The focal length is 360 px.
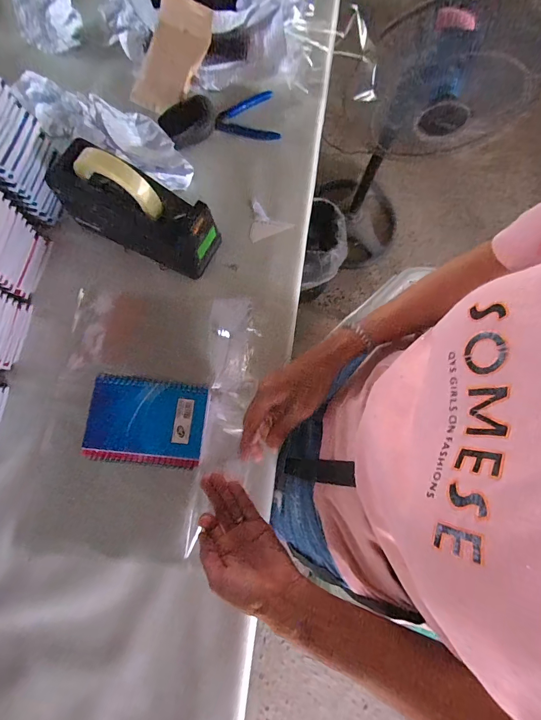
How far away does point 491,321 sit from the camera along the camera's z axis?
218 mm

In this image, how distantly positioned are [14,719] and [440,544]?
1.601 ft

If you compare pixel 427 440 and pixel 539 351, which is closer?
pixel 539 351

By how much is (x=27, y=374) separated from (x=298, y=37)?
0.67 meters

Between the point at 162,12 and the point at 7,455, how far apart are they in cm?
65.7

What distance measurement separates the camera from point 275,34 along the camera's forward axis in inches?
22.16

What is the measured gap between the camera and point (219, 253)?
517 mm

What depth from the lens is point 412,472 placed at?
0.24 metres

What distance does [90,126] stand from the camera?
0.49m

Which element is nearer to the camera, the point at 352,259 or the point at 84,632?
the point at 84,632

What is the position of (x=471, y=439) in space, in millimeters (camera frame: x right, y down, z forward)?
(117, 46, 210)

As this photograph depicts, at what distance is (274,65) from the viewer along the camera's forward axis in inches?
22.97

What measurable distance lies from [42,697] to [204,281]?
50.5cm

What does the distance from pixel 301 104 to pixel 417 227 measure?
0.96 m

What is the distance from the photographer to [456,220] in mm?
1393

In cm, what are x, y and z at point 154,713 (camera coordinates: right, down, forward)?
(-12.1, 37.1, 37.8)

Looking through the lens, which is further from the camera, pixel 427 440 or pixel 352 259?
pixel 352 259

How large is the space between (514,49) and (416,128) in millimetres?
203

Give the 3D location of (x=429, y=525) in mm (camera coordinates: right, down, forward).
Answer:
(91, 95, 207)

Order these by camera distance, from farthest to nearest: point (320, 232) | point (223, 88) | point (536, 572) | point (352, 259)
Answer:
point (352, 259), point (320, 232), point (223, 88), point (536, 572)

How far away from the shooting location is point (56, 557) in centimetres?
42.5

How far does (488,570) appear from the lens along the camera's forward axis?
17.6cm

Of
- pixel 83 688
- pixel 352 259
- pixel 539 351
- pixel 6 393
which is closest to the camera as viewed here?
pixel 539 351
